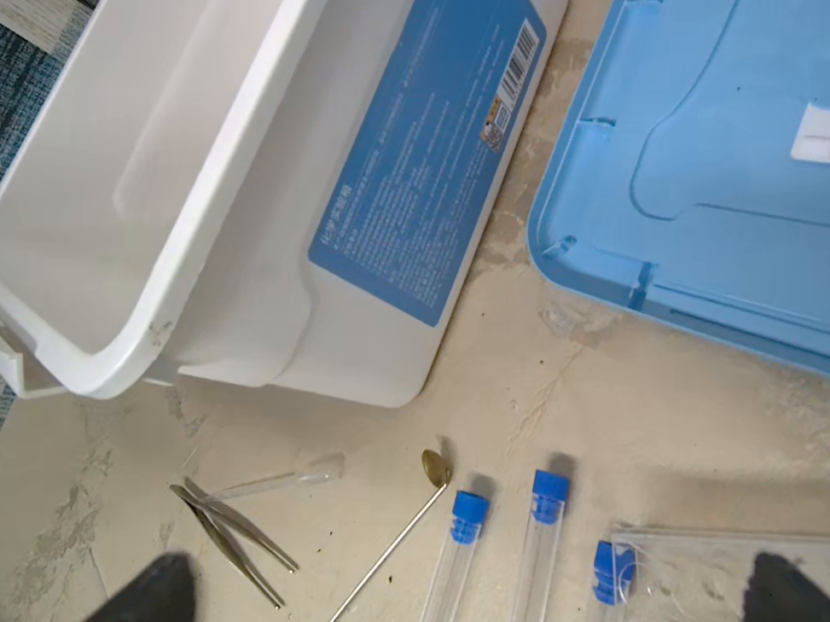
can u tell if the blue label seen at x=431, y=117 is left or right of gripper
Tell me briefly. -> Left!
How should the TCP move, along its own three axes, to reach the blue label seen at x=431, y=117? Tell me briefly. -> It's 1.6 cm left, 2.1 cm up and 22.4 cm forward.
